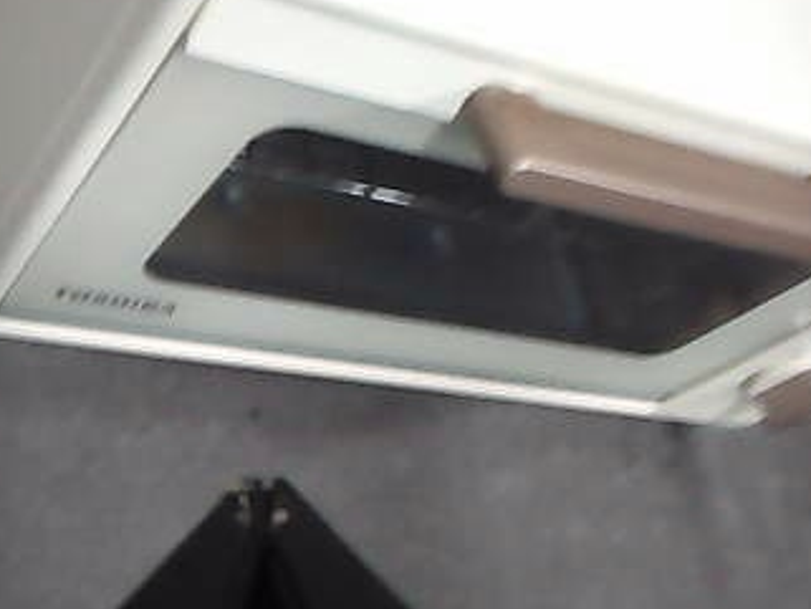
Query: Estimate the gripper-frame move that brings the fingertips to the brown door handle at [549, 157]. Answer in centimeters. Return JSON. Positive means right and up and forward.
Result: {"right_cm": 6.6, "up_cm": 0.6, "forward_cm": 15.5}
